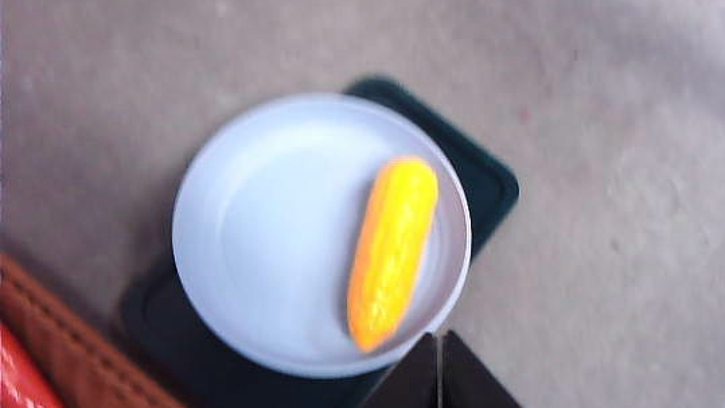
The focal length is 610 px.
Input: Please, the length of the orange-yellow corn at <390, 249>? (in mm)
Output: 145
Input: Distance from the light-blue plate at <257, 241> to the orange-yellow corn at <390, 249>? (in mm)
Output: 101
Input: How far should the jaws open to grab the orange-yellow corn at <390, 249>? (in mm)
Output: 49
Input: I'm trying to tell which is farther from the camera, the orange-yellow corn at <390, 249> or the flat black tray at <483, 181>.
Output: flat black tray
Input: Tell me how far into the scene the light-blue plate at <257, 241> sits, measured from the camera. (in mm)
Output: 442
